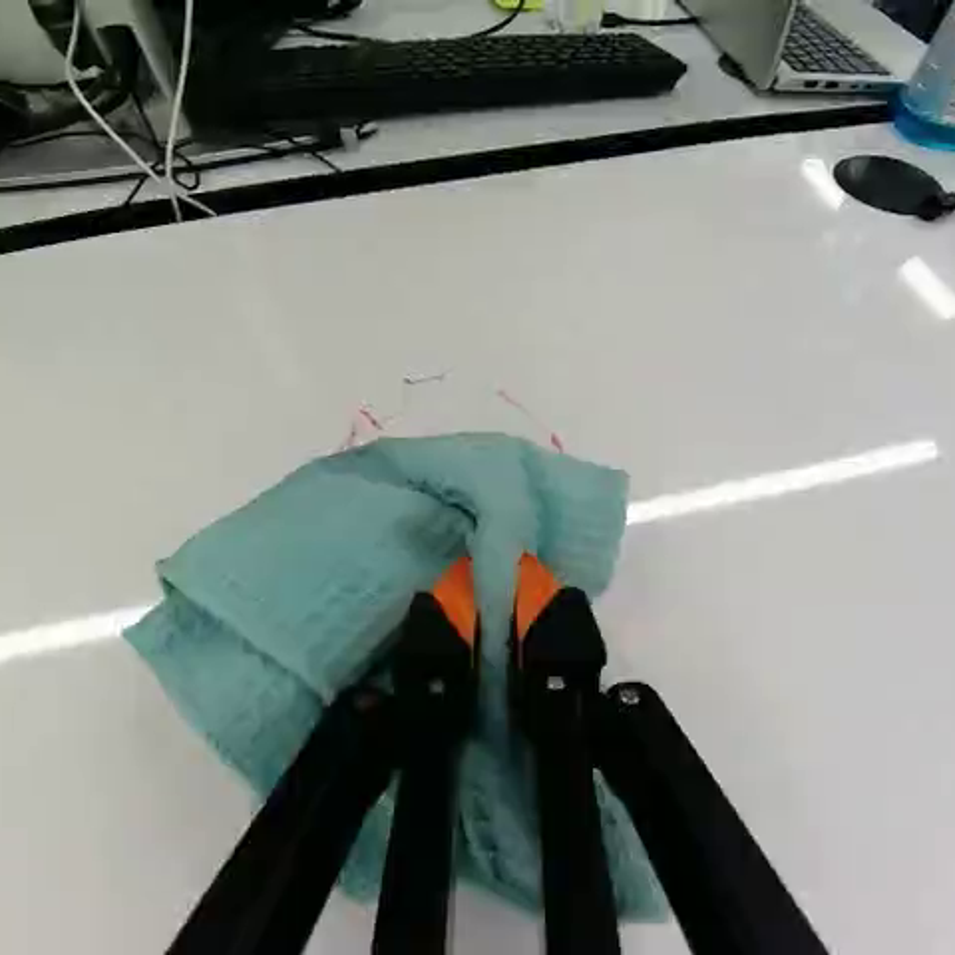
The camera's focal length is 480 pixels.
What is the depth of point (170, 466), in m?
0.25
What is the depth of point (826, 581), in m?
0.22
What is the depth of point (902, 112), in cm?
41.0
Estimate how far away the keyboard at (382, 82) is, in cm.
41.4
